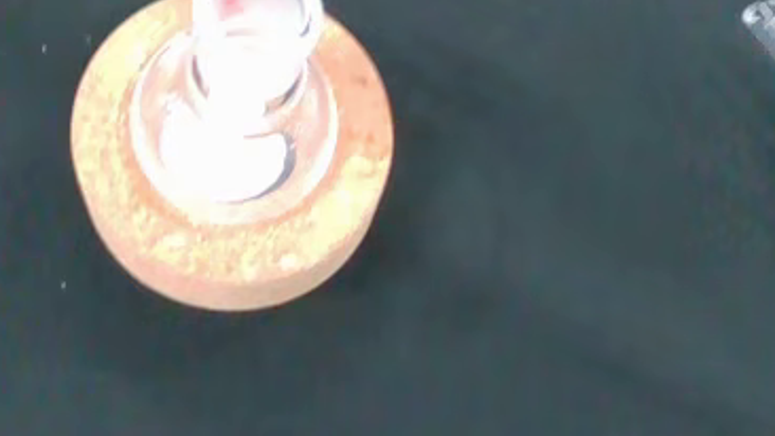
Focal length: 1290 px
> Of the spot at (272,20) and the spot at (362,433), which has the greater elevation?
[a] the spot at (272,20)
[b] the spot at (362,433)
a
